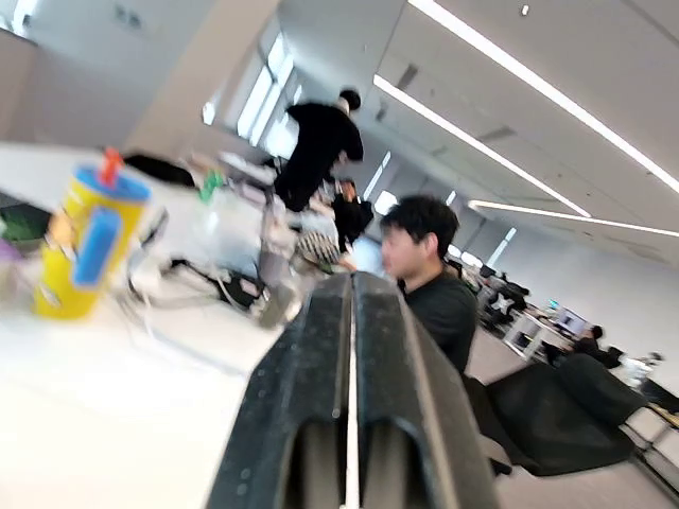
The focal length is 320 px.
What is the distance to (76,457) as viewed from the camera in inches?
11.35

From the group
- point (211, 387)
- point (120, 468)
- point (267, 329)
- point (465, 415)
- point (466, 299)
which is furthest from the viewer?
point (466, 299)

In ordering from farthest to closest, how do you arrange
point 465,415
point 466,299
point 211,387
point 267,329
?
point 466,299, point 267,329, point 211,387, point 465,415

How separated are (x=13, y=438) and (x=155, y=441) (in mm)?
117

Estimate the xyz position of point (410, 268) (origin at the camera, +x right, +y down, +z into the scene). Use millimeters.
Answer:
(185, -1, 923)

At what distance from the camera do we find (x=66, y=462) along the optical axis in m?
0.280

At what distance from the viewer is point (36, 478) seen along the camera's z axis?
0.844ft

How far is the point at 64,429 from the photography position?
0.995 ft

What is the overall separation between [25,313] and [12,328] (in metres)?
0.033

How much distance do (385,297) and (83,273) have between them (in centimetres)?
43.5

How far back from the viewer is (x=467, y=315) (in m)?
0.861

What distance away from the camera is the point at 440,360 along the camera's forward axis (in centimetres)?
6.5

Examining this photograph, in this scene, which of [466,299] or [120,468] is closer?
[120,468]

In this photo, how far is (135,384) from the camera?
38.9 centimetres

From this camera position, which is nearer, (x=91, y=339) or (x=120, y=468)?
(x=120, y=468)

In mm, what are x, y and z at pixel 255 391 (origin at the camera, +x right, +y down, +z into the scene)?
(-17, 23, 61)

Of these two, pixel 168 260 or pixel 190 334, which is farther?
pixel 168 260

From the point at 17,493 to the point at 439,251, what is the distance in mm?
888

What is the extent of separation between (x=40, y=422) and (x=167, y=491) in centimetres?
13.4

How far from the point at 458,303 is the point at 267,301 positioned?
50.6 centimetres

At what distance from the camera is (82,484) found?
27.3 centimetres

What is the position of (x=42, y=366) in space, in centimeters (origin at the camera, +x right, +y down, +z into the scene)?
(-32.9, 10.6, 34.7)

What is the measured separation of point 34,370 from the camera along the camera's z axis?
0.337m
